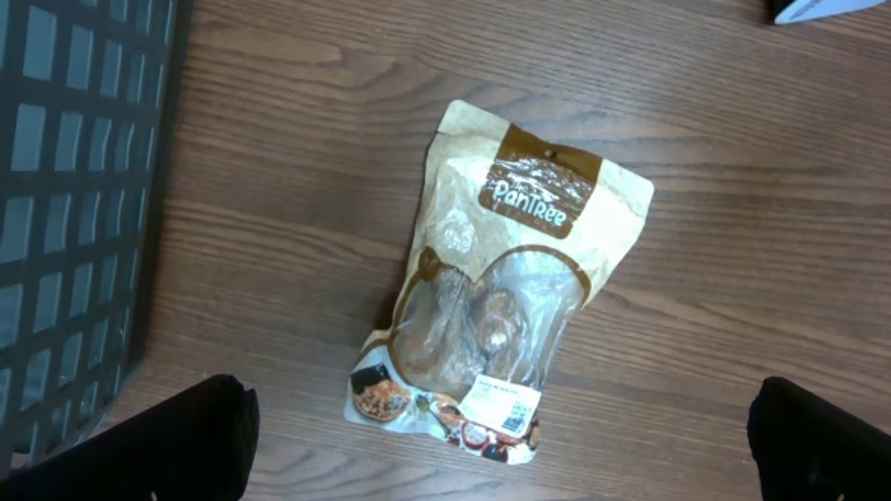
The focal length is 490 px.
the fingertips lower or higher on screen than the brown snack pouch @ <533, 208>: lower
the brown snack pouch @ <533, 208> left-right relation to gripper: right
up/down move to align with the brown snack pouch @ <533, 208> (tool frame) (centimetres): down 6
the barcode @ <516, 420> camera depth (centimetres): 33
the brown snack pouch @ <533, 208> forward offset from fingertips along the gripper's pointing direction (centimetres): 24
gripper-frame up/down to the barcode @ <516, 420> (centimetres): down 19
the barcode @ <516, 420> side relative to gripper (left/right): right
